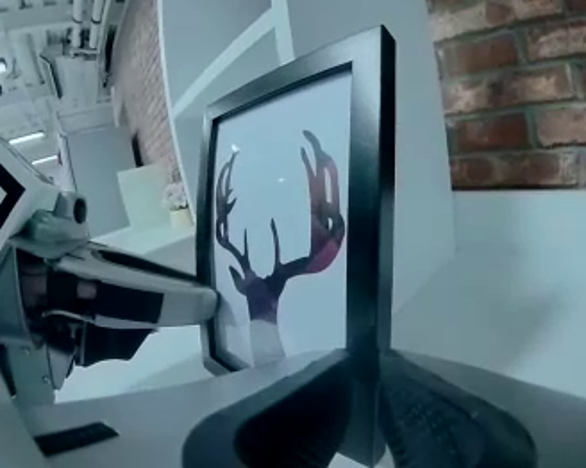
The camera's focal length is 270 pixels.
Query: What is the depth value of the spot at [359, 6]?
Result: 6.8 inches.
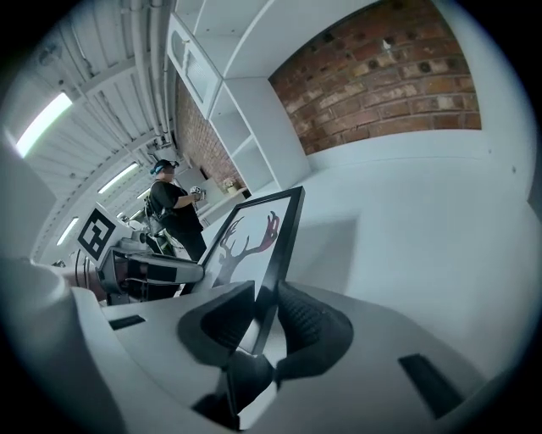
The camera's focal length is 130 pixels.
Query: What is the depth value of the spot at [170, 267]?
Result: 5.2 inches.
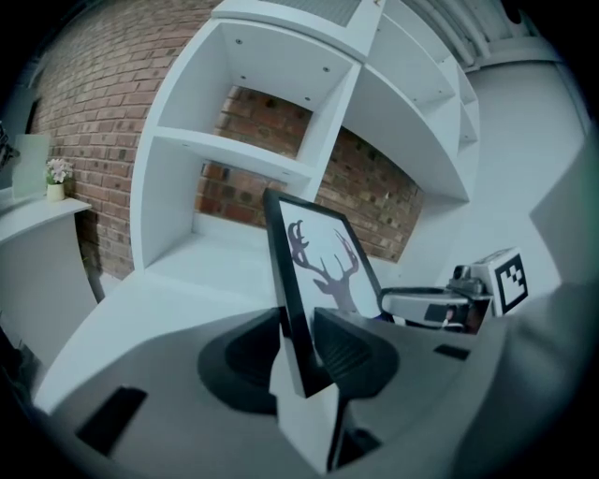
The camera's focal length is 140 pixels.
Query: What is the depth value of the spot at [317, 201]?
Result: 21.3 inches.
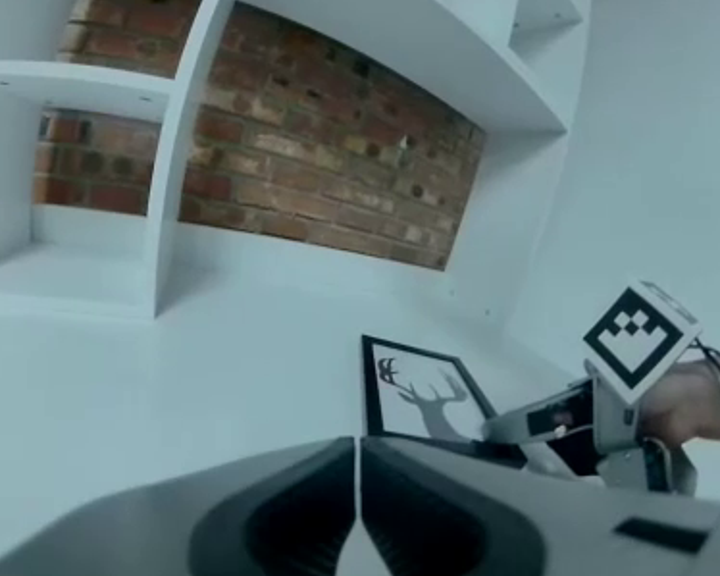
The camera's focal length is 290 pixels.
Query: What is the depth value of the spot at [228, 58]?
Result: 18.1 inches.
